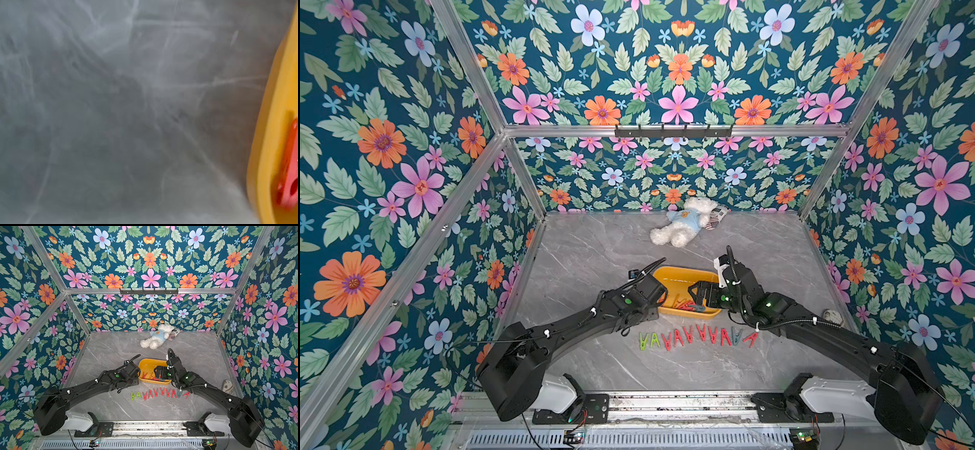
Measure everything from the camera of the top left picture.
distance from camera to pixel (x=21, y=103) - 19 cm
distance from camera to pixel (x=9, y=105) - 19 cm
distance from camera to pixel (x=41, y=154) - 18 cm
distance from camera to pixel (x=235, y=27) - 18 cm
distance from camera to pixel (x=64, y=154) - 18 cm
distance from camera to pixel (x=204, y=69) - 18 cm
